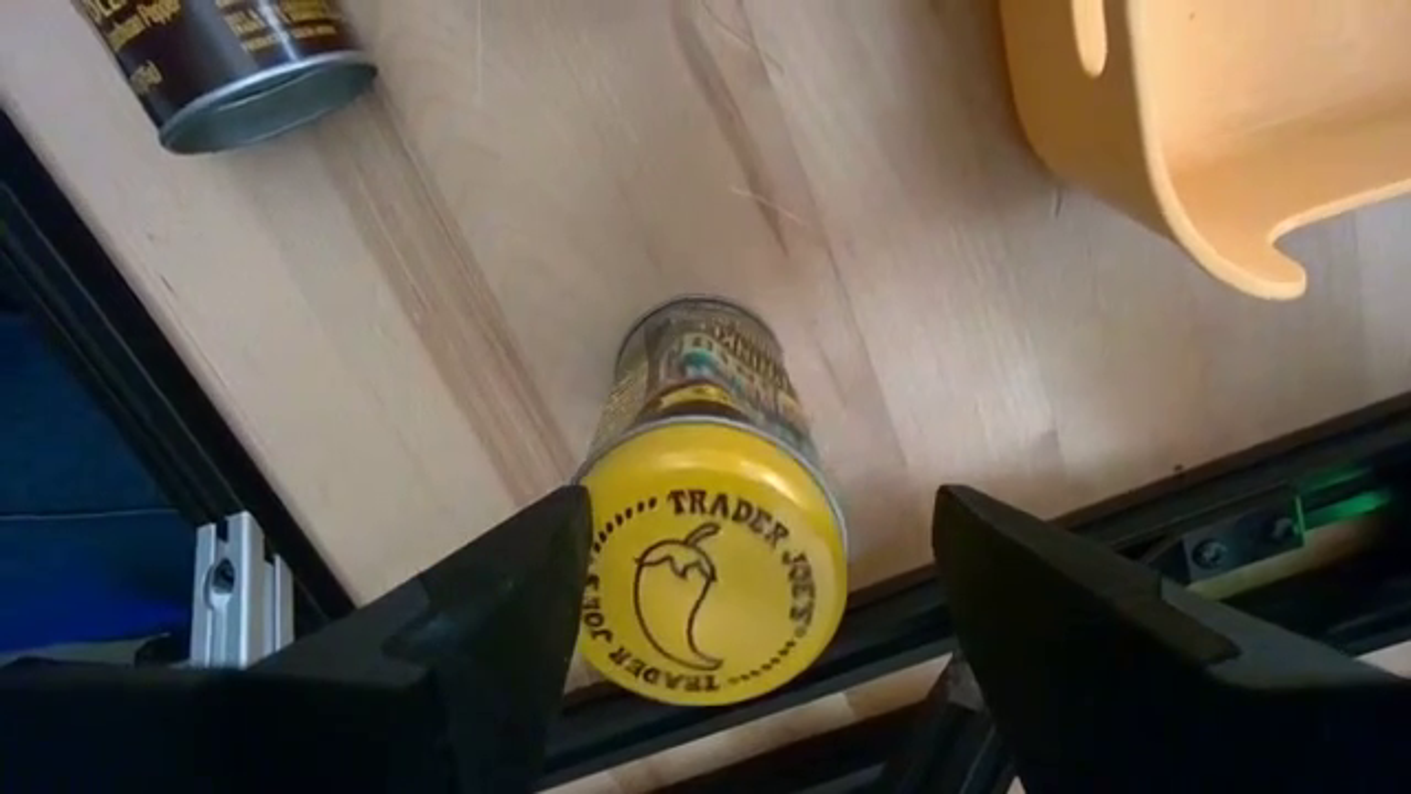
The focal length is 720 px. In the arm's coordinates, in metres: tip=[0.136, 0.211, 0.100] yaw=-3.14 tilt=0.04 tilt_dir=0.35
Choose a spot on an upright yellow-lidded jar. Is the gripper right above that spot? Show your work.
Upright yellow-lidded jar: pixel (711, 578)
Spot straight below the gripper: (771, 517)
Gap right in the picture ≈ -0.009 m
Gap up in the picture ≈ -0.008 m
Picture right, in the arm's axes = (cos(yaw), sin(yaw)) = (cos(-3.14), sin(-3.14)) = (-1.000, -0.002)
Picture up, in the arm's axes = (-sin(yaw), cos(yaw)) = (0.002, -1.000)
Move = gap right * picture right + gap up * picture up = -0.009 * (-1.000, -0.002) + (-0.008) * (0.002, -1.000) = (0.009, 0.008) m
New position = tip + move = (0.136, 0.211) + (0.009, 0.008) = (0.145, 0.219) m
Distance to move = sqrt(0.009^2 + 0.008^2) = 0.012 m
Lined up (within 0.02 m)? 0.012 < 0.02, so yes
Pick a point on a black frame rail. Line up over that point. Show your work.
Black frame rail: pixel (1233, 510)
Spot straight below the gripper: (771, 517)
Gap right in the picture ≈ 0.139 m
Gap up in the picture ≈ -0.047 m
Picture right, in the arm's axes = (cos(yaw), sin(yaw)) = (cos(-3.14), sin(-3.14)) = (-1.000, -0.002)
Picture up, in the arm's axes = (-sin(yaw), cos(yaw)) = (0.002, -1.000)
Move = gap right * picture right + gap up * picture up = 0.139 * (-1.000, -0.002) + (-0.047) * (0.002, -1.000) = (-0.139, 0.047) m
New position = tip + move = (0.136, 0.211) + (-0.139, 0.047) = (-0.003, 0.258) m
Distance to move = sqrt((-0.139)^2 + 0.047^2) = 0.147 m
Lined up before the move (within 0.02 m)? 0.147 >= 0.02, so no
